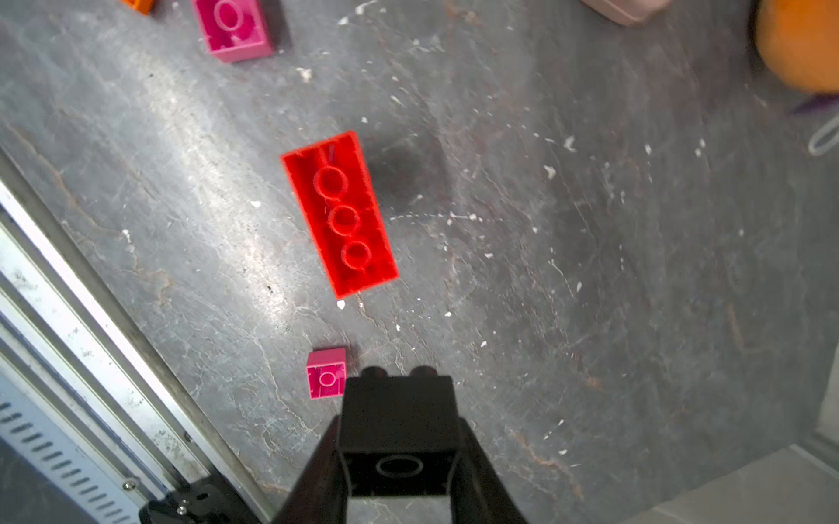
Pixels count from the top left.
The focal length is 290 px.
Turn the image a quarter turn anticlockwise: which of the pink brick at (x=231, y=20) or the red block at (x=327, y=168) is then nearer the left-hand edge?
the pink brick
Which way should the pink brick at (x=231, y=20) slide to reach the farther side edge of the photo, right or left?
right
